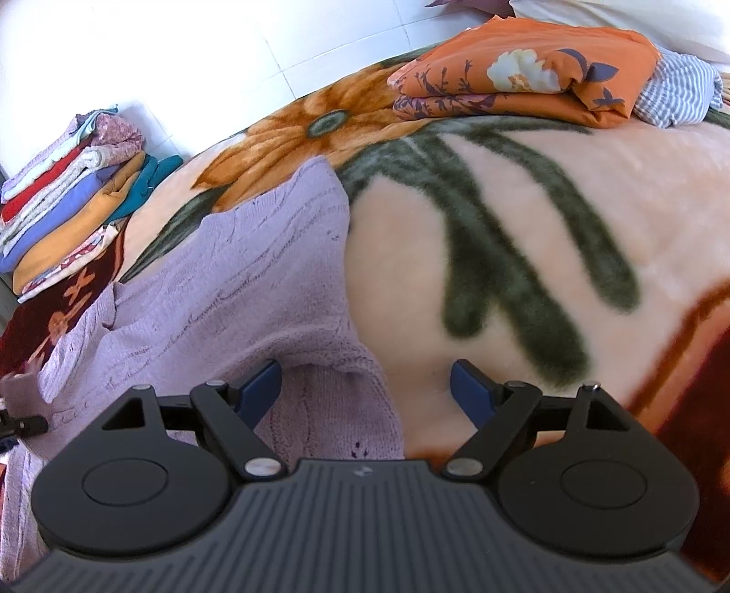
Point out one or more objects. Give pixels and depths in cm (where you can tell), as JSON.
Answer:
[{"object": "lilac cable-knit sweater", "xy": [237, 283]}, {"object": "cream-and-maroon blanket", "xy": [525, 219], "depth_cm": 19.1}, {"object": "floral blanket", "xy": [525, 256], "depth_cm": 17.7}]

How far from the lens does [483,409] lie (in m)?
0.101

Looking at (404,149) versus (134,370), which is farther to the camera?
(404,149)

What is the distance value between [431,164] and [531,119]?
0.360ft

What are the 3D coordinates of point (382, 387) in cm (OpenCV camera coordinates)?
(0.8, 4.7, 15.2)

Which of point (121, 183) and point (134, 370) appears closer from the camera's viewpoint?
point (134, 370)

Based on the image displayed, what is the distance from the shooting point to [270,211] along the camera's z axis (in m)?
0.288

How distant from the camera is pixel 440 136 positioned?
11.95 inches

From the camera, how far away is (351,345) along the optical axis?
165mm

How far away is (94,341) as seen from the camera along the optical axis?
0.296 m

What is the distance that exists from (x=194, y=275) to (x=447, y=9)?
0.912m

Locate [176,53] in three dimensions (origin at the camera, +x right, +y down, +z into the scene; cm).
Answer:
(-45.9, -56.5, 58.8)

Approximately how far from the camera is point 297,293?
0.618ft

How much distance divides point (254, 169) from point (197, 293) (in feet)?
1.099

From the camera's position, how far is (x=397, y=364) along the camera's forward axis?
168 millimetres

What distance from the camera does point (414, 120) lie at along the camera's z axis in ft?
1.302

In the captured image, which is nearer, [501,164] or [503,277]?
[503,277]

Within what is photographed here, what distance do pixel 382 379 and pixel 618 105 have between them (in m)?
0.276
